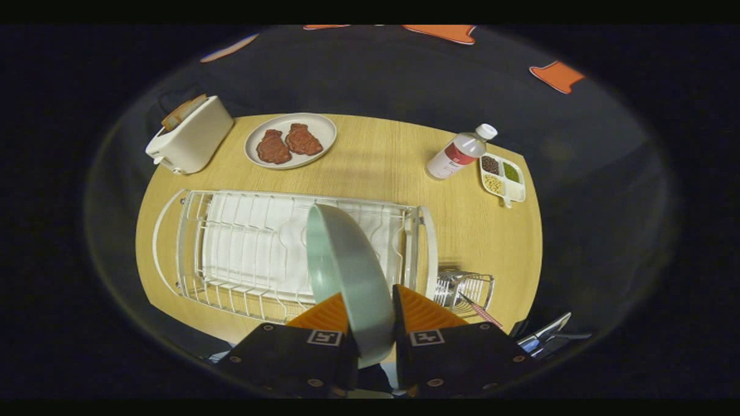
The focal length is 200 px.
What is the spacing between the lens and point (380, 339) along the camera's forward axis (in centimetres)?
8.2

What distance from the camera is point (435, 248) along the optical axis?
0.243 metres

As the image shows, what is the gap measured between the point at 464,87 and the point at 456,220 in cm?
42.1

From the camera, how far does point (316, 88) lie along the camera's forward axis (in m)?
0.416

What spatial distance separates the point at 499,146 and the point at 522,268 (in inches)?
18.15

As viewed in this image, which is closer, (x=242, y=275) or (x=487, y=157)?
(x=242, y=275)

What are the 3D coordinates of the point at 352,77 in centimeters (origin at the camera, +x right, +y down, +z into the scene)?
(-4.4, -37.5, 39.6)

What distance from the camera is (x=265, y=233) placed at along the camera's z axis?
1.060 ft

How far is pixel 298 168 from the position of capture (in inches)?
14.82

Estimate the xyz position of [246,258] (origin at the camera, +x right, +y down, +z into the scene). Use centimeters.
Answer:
(-22.6, 10.2, 30.3)

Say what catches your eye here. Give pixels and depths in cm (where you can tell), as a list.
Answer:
- wire basket [465, 288]
- pale green plate [349, 266]: 9.7 cm
- bottle [462, 152]: 30.5 cm
- toaster [191, 142]
- divided tray [503, 178]: 43.1 cm
- spoon [480, 309]

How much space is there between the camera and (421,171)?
416 mm

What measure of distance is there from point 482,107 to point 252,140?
628mm

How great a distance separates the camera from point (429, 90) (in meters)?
0.431

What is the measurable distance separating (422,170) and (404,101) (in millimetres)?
242

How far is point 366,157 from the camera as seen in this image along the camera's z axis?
408 mm

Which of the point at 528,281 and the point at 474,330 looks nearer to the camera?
the point at 474,330

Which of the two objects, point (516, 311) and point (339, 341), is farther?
point (516, 311)
